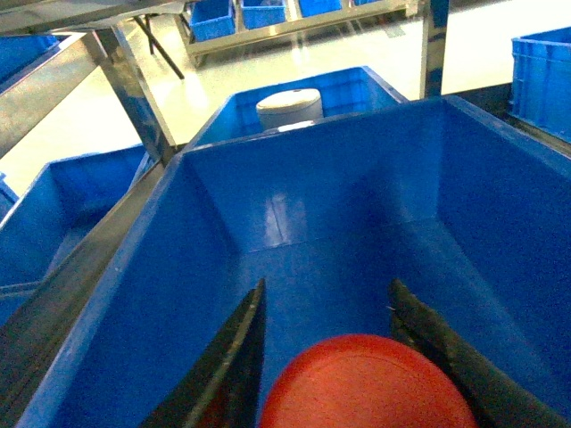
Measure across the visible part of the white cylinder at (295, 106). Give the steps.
Actual size ≈ 13.8 cm
Opposite edges: (258, 114), (321, 101)
Size in the image = √((321 − 258)² + (114 − 101)²) = 64 px
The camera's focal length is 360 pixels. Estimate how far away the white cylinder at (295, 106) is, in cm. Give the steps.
Distance from the camera = focal length × actual size ÷ size in the image = 360 × 13.8 ÷ 64 = 77.6 cm
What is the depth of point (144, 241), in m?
0.30
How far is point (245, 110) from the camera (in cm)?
84.8
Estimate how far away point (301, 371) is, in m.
0.07
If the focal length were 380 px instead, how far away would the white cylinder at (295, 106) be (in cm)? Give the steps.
Distance from the camera = focal length × actual size ÷ size in the image = 380 × 13.8 ÷ 64 = 81.9 cm
